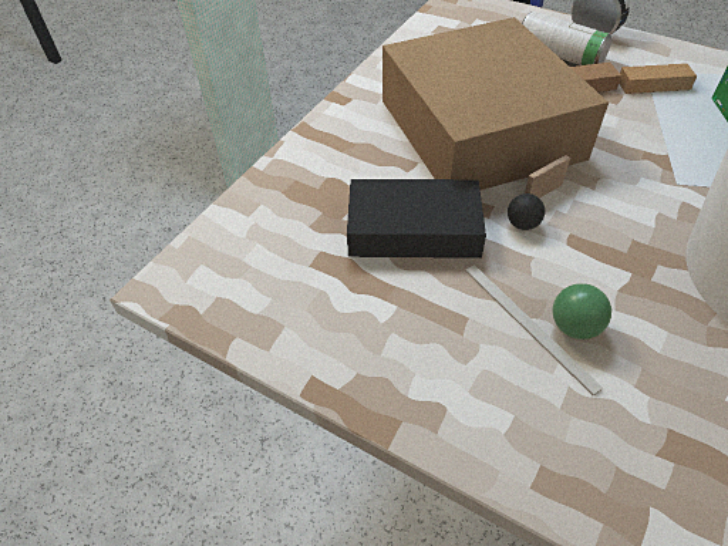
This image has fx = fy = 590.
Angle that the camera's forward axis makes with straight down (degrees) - 40 deg
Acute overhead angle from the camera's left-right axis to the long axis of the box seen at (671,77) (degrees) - 4 deg
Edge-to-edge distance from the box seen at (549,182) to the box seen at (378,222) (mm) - 59 millimeters
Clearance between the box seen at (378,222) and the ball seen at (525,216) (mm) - 33 millimeters
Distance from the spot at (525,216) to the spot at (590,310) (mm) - 151 millimeters
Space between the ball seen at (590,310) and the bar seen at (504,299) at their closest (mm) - 12 millimeters
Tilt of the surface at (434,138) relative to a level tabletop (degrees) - 90 deg
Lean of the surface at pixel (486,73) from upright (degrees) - 90 deg
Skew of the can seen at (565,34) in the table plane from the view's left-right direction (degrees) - 37 deg
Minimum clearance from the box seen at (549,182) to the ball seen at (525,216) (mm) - 12 millimeters
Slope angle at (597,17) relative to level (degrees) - 90 deg
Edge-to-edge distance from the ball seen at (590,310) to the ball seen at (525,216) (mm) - 102 millimeters
